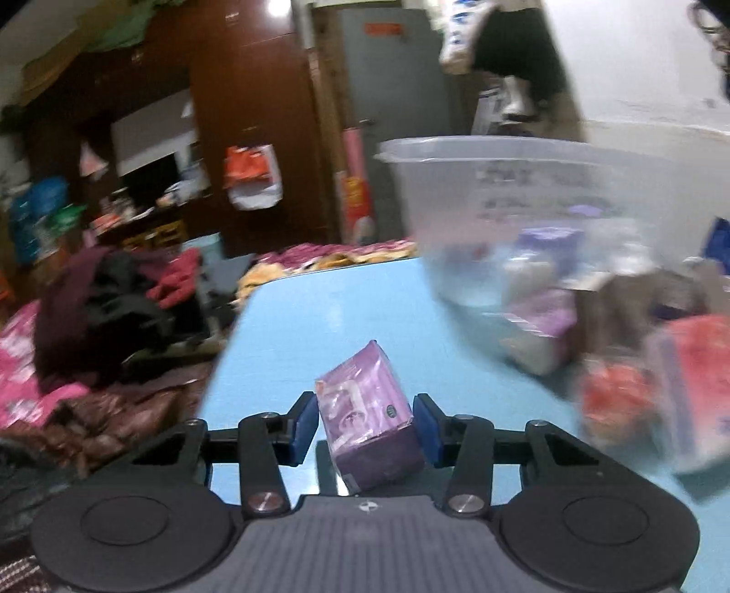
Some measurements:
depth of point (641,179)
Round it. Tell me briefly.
I'd say 21 cm.
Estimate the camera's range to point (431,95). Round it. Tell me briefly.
215 cm or so.
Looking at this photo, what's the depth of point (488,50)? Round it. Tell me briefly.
Depth: 84 cm.
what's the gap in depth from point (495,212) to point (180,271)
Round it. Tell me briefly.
It's 60 cm farther away.
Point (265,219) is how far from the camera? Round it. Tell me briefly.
Close to 223 cm.
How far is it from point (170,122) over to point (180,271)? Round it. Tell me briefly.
approx 245 cm
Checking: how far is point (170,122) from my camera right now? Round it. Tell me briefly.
It's about 222 cm away.
